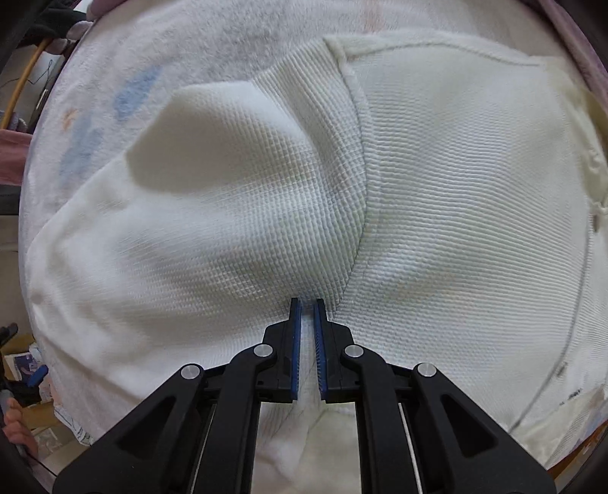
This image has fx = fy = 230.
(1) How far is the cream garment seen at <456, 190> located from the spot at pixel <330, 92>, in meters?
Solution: 0.092
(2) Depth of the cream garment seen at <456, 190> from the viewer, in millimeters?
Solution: 110
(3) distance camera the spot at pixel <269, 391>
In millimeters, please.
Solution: 65
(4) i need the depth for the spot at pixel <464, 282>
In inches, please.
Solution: 4.4
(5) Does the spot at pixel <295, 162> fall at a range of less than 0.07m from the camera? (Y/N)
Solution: N.
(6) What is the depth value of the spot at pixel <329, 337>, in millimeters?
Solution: 96
